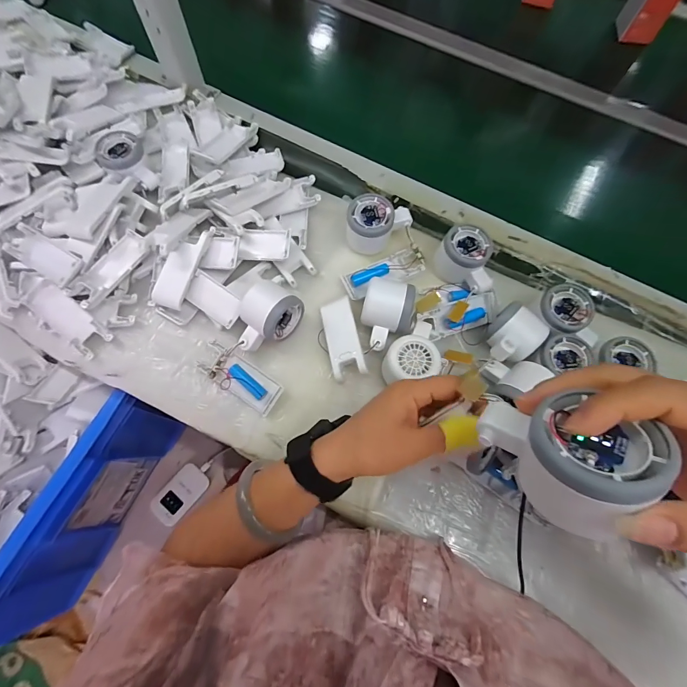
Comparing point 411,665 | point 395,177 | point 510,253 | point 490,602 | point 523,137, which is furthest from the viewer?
point 523,137

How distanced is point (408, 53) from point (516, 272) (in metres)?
0.98

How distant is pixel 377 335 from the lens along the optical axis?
0.41 metres

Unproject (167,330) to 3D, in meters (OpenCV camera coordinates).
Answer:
(-0.215, -0.016, 0.437)

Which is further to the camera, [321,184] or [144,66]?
[144,66]

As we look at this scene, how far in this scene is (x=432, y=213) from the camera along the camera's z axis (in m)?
0.52

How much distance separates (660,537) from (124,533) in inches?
27.95

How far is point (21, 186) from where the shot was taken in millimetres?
458

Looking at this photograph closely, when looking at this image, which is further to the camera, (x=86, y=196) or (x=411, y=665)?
(x=86, y=196)

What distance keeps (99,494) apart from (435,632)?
0.48 m

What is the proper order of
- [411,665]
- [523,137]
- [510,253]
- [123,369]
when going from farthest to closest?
[523,137] > [510,253] > [123,369] > [411,665]

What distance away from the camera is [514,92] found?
1030mm

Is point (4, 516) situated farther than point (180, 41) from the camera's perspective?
No

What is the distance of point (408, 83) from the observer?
1.14 meters

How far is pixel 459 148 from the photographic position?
1186 mm

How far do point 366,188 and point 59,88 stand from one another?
47.6 cm

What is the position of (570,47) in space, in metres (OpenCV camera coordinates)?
(0.499, -0.649, 0.787)

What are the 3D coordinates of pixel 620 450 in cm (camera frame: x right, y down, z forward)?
(12.9, 5.0, 16.7)

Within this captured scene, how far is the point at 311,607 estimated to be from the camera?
243 millimetres

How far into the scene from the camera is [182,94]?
54.1cm

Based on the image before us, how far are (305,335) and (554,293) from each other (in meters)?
0.30

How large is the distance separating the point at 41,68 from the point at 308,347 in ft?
1.92

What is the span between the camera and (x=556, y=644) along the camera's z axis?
265mm
